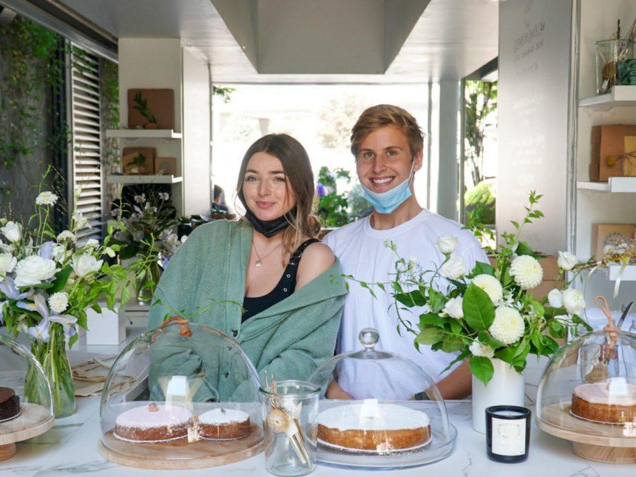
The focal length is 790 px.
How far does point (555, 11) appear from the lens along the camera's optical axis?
10.4 ft

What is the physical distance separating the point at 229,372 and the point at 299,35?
5.76 m

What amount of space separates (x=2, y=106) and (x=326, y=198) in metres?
2.30

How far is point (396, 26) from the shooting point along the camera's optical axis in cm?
610

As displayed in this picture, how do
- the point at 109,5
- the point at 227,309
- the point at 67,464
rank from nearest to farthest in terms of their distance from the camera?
the point at 67,464 < the point at 227,309 < the point at 109,5

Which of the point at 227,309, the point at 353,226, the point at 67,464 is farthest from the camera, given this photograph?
the point at 353,226

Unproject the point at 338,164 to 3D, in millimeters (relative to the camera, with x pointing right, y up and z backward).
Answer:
(241, 860, -9257)

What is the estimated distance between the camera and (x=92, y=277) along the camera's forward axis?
179cm

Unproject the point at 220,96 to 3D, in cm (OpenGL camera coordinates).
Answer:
(-102, 148, -825)

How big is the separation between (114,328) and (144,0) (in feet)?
7.66

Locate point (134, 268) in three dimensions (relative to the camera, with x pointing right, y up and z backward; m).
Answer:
(-0.43, -0.07, -1.86)

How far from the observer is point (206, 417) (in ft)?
4.94

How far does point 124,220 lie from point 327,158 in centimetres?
589

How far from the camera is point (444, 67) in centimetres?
681

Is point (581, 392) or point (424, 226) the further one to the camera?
point (424, 226)

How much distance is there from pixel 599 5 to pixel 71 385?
2.28m

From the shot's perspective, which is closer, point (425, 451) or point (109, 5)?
point (425, 451)

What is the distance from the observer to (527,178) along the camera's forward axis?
3.62m

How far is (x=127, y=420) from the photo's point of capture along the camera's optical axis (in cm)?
152

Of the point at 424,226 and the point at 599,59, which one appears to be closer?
the point at 424,226

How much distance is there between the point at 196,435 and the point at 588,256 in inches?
78.1

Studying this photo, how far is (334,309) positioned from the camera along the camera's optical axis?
2060 millimetres

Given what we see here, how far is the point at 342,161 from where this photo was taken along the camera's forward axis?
30.8ft
